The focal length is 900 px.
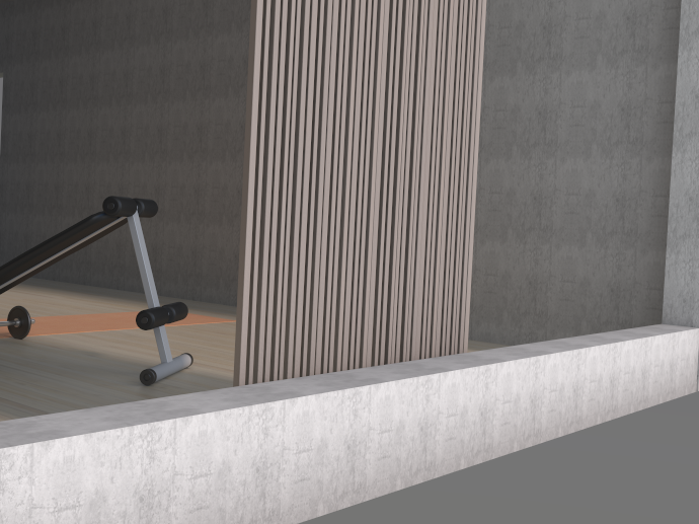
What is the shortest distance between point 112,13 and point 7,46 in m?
1.76

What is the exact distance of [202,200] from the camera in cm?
716

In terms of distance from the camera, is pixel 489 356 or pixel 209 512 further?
pixel 489 356

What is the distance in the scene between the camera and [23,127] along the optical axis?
881cm

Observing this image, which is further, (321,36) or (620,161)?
(620,161)

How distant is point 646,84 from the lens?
4916mm

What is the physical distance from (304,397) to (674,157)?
9.90ft

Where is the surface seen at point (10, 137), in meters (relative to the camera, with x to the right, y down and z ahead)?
(-3.43, -1.26, 8.96)

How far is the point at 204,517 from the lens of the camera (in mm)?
1946

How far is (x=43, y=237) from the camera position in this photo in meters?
8.59

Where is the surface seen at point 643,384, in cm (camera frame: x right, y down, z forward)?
(126, 52, 390)

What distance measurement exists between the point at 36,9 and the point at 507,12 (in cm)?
524

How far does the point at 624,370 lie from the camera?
373 cm

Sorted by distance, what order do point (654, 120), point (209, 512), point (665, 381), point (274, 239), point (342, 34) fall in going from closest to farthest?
point (209, 512), point (274, 239), point (342, 34), point (665, 381), point (654, 120)

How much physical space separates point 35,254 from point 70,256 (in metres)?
4.81

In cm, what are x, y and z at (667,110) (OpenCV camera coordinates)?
(169, -81, 485)

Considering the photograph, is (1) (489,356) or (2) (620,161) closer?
(1) (489,356)

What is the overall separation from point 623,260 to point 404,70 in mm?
2679

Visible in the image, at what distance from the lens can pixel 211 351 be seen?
15.0ft

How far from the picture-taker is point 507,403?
2969 millimetres

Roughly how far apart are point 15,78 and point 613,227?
6.40m

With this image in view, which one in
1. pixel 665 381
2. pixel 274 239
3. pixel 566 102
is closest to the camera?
pixel 274 239

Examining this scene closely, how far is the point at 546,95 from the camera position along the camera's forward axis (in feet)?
17.3
